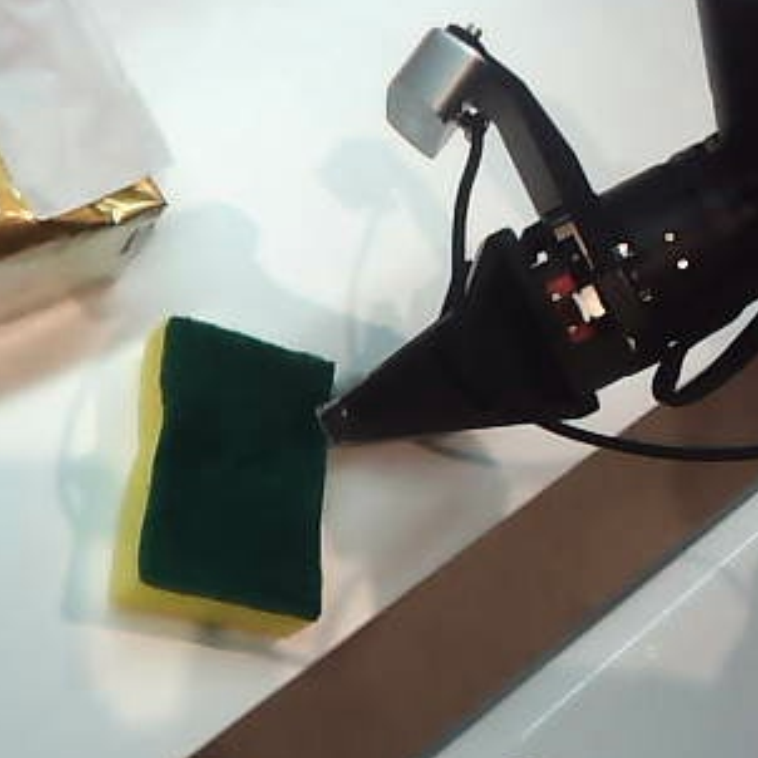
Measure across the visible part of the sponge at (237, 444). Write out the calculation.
Real span ≈ 10.6 cm
Opposite edges: (210, 624), (253, 338)
Apparent span = √((253 − 210)² + (624 − 338)²) = 289 px
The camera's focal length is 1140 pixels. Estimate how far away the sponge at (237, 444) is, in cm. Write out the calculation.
Distance = focal length × real span / apparent span = 1140 × 10.6 / 289 = 41.8 cm
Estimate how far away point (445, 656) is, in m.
1.353
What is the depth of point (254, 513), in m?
0.403
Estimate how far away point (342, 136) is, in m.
0.518
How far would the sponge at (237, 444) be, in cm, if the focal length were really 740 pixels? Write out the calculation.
Distance = focal length × real span / apparent span = 740 × 10.6 / 289 = 27.1 cm
